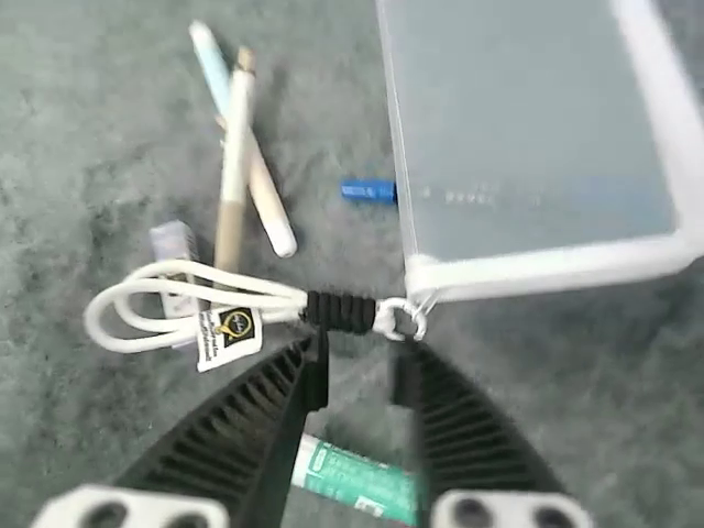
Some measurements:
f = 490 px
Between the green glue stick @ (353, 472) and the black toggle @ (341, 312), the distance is 0.06 metres.
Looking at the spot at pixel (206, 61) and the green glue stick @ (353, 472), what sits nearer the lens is the green glue stick @ (353, 472).
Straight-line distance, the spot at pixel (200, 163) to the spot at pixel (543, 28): 0.18 metres.
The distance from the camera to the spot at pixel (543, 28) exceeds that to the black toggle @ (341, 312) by 0.05 metres.
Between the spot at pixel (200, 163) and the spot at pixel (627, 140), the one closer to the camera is the spot at pixel (627, 140).
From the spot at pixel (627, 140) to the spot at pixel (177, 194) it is 0.22 metres.
